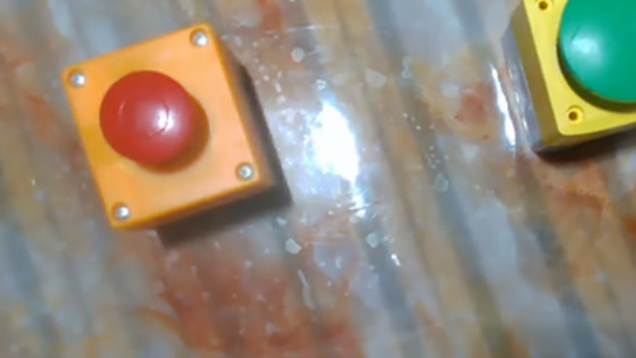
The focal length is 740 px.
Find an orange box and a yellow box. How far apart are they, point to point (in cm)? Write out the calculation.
Orange box: at (154, 195), depth ≈ 34.2 cm
Yellow box: at (577, 119), depth ≈ 34.9 cm
Gap in the image plane ≈ 19.9 cm
Depth gap = 34.9 - 34.2 = 0.7 cm
Distance = √(gap in the image plane² + depth gap²) = √(19.9² + 0.7²) = 19.9 cm
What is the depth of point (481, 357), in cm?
40.7
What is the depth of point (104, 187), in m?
0.34
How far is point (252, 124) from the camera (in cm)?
36.2
